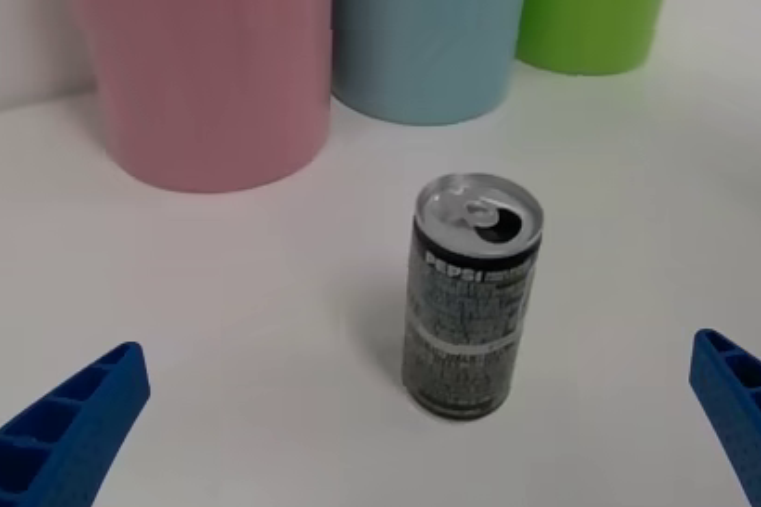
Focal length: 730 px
> will need to grip the can, how wide is it
Answer in a sentence.
That'd be about 5.0cm.
> length the can please
Tell me briefly.
Around 11.2cm long.
> How far is the can from where the picture was taken? Tell me briefly.
28.6cm.
